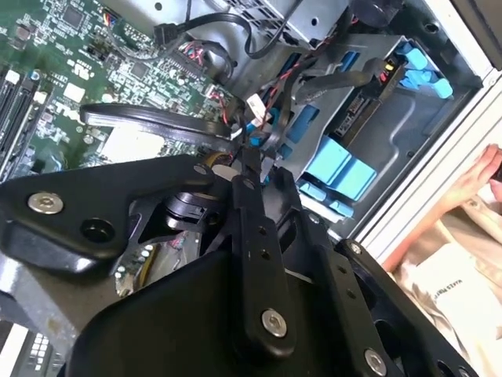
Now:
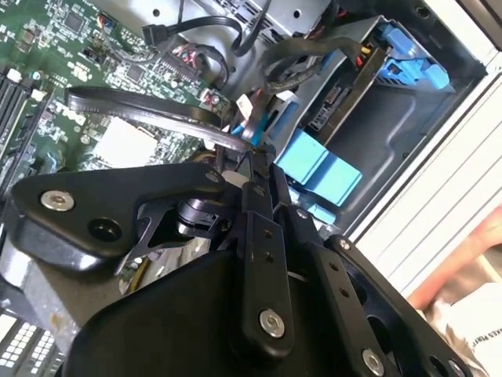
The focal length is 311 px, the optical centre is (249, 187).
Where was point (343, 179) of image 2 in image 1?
[361, 177]
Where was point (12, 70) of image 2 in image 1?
[10, 71]
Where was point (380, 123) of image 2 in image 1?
[382, 121]
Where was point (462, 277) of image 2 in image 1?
[424, 240]
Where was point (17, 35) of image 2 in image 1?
[10, 31]
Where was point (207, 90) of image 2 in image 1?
[213, 87]
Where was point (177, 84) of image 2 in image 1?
[183, 81]
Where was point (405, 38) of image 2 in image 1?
[420, 56]
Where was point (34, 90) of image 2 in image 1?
[36, 93]
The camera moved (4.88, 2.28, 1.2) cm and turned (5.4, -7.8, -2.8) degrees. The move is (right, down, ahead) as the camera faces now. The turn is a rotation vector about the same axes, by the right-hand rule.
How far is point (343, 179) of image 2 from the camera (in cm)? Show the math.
Same point in image 1: (361, 177)
Lens distortion: small
Corrected for the turn = (361, 177) rotated by (-5.4, 7.8, 2.8) degrees = (412, 214)
Disparity in x = 412 - 343 = 69 px
Pixels from centre = 412 - 249 = 163 px
Depth = (focal length * move right - pixels from centre * move ahead) / disparity = (311 * 4.88 - 163 * 1.2) / 69 = (1517.68 - 195.6) / 69 = 1322.08 / 69 = 19.2 cm
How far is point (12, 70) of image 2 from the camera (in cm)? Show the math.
Same point in image 1: (10, 71)
Lens distortion: small
Corrected for the turn = (10, 71) rotated by (-5.4, 7.8, 2.8) degrees = (81, 102)
Disparity in x = 81 - 12 = 69 px
Pixels from centre = 81 - 249 = -168 px
Depth = (focal length * move right - pixels from centre * move ahead) / disparity = (311 * 4.88 - (-168) * 1.2) / 69 = (1517.68 - (-201.6)) / 69 = 1719.28 / 69 = 24.9 cm
